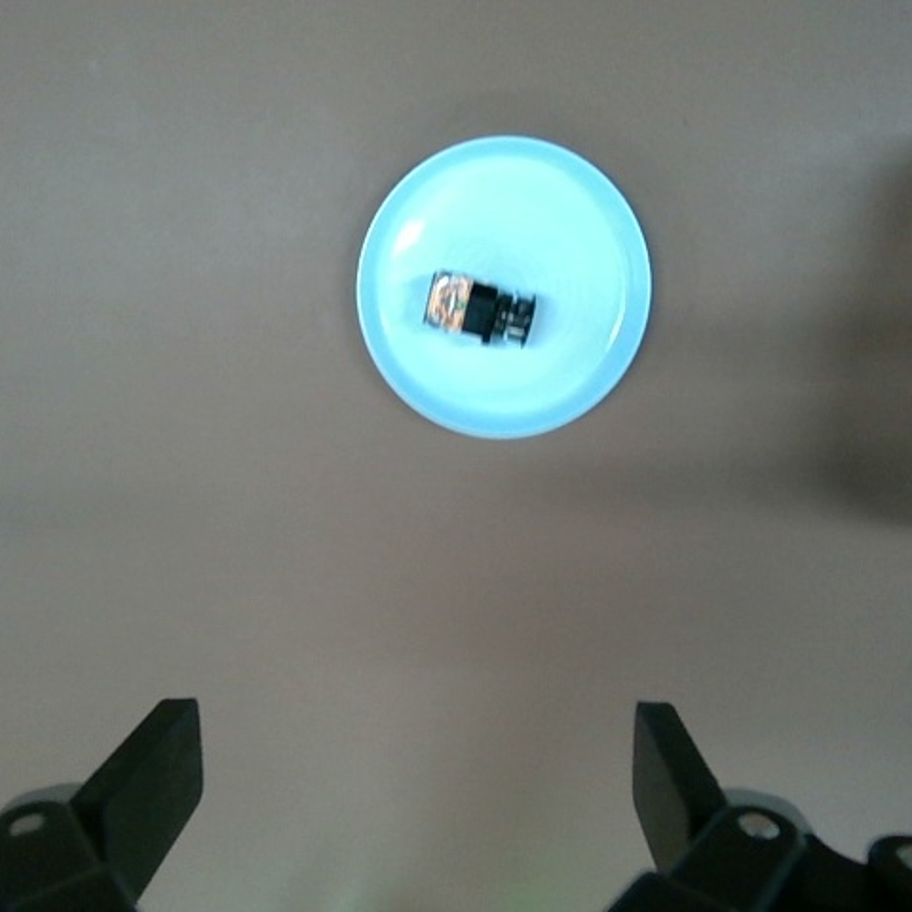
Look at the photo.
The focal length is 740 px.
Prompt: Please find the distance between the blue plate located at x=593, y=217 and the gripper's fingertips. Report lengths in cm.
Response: 38.2 centimetres.

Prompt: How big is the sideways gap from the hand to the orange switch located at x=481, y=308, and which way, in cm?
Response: 2.1 centimetres to the right.

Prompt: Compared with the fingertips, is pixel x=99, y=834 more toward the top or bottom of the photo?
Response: Bottom.

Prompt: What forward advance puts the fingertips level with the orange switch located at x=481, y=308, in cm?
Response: 30.3 centimetres.

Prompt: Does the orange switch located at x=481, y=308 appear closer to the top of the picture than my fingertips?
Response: Yes.

